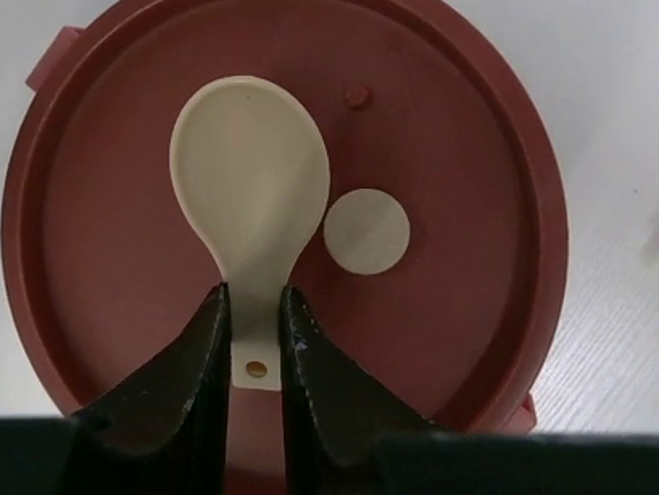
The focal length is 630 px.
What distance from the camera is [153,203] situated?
0.17 metres

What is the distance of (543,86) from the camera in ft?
1.00

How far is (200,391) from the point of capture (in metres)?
0.09

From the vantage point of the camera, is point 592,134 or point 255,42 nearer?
point 255,42

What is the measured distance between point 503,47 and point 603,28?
45 millimetres

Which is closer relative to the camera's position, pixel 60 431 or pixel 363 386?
pixel 60 431

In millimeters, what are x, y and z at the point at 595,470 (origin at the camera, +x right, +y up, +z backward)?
(14, -11, -35)

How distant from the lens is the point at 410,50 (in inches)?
6.14

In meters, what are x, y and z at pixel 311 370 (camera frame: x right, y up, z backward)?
(-0.003, -0.018, -0.094)

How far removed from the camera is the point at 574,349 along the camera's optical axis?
318 mm

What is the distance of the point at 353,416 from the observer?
3.06 inches

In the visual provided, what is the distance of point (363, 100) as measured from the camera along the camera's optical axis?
0.511ft

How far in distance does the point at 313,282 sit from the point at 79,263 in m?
0.07

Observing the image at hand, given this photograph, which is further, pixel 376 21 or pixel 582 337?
pixel 582 337

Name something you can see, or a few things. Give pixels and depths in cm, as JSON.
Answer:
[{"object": "flat red lid", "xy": [432, 153], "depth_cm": 15.8}, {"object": "small cream disc", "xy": [366, 229], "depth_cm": 15.5}]

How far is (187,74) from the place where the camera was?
0.530ft

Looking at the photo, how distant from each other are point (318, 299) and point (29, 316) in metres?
0.08

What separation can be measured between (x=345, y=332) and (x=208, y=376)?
0.07m
